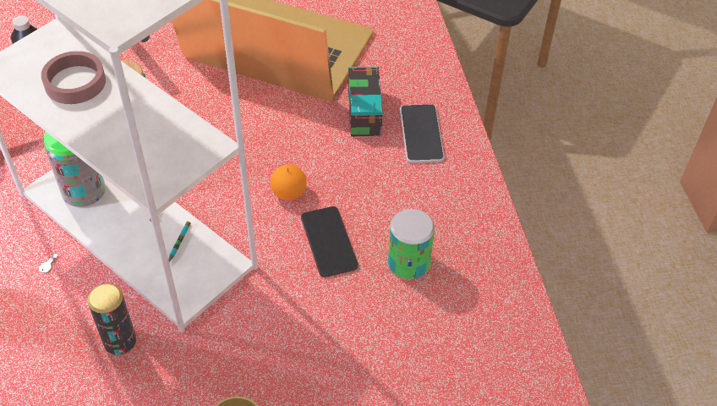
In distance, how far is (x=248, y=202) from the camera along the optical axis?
149.9cm

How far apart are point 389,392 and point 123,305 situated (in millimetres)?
435

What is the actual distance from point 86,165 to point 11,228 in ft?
0.637

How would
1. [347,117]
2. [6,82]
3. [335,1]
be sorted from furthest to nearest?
[335,1]
[347,117]
[6,82]

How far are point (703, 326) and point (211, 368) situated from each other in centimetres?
132.1

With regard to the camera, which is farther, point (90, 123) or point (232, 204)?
point (232, 204)

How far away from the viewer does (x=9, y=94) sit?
1461 mm

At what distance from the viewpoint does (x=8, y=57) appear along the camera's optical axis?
151.2cm

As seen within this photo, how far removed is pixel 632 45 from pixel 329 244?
5.397ft

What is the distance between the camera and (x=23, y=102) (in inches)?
57.08

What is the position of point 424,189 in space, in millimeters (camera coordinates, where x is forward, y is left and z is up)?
(1762, -123, 26)

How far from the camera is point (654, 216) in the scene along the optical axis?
2.504 metres

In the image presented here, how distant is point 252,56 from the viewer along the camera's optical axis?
6.134ft

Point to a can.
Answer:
[112,319]

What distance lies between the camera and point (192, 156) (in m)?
1.386

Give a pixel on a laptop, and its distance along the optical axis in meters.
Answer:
(275, 44), 1.804 meters

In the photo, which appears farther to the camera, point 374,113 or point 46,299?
point 374,113

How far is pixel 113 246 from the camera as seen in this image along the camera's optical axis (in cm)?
165.3

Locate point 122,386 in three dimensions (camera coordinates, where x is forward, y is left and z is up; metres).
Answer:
(1.497, 0.373, -0.290)
